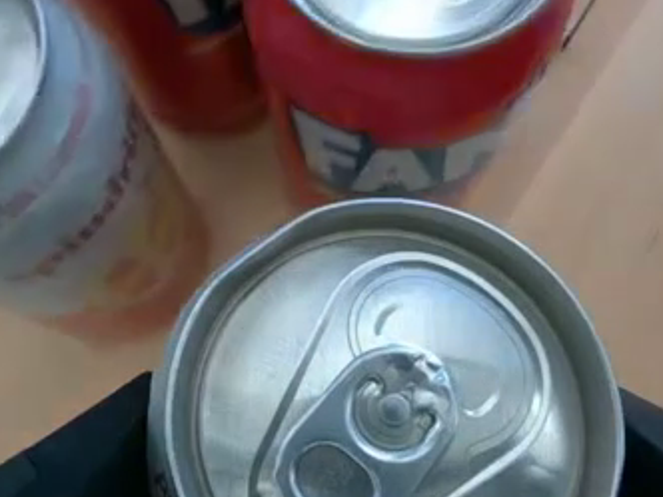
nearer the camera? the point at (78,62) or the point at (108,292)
The point at (78,62) is in front.
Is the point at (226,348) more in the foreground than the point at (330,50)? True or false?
True
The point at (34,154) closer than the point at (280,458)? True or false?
False
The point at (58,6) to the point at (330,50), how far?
It comes to 2.1 inches.
